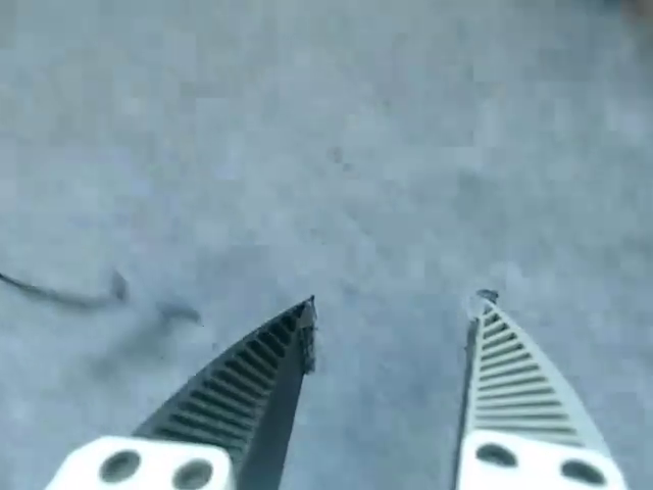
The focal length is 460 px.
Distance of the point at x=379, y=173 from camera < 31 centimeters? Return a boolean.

True

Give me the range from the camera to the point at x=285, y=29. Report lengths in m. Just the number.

0.172

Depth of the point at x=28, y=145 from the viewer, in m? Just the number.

0.206

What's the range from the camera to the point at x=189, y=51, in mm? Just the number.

185

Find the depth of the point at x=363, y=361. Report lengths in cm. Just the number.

13.9

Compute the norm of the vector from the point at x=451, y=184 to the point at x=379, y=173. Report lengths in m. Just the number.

0.023

